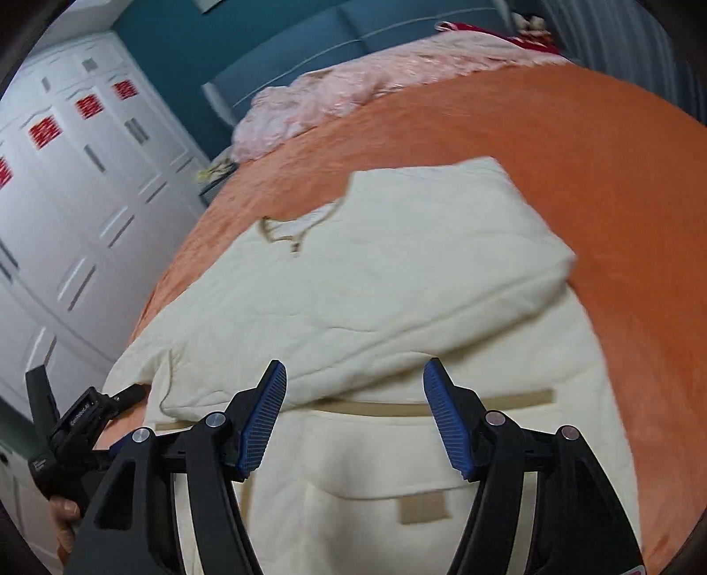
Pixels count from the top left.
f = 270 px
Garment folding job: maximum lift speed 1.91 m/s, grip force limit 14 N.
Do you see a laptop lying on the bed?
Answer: No, there is no laptop on the bed.
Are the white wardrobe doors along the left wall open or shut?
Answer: The white wardrobe doors look shut.
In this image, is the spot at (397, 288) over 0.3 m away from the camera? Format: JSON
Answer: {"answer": false}
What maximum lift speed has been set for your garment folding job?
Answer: The maximum lift speed is 1.91 m/s.
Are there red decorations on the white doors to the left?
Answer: Yes, there are red square decorations on the white doors.
